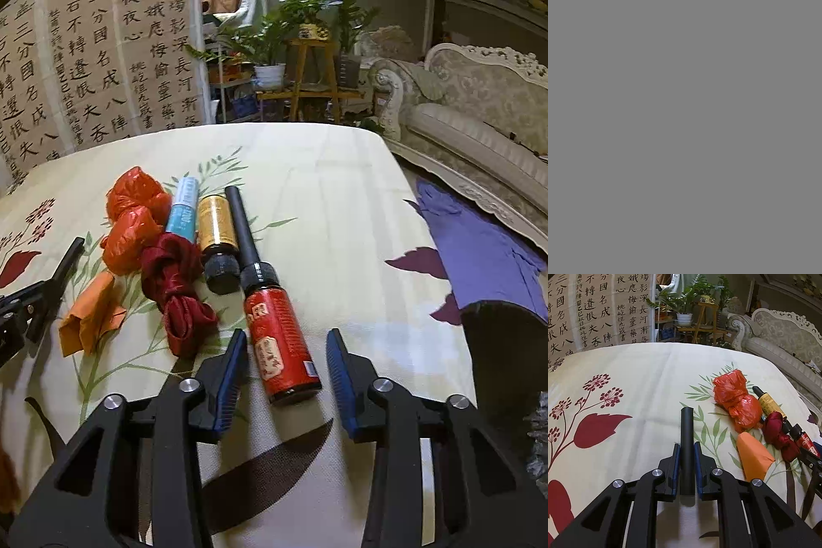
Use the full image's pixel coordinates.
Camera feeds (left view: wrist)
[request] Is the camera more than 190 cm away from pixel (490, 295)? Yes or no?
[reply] no
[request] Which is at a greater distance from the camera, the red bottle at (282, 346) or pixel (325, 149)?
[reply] pixel (325, 149)
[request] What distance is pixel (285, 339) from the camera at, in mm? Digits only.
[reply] 108
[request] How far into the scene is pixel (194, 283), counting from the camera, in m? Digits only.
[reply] 0.153
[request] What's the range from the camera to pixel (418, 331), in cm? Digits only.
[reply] 12.4
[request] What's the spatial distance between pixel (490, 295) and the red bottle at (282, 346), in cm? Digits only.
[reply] 114.9
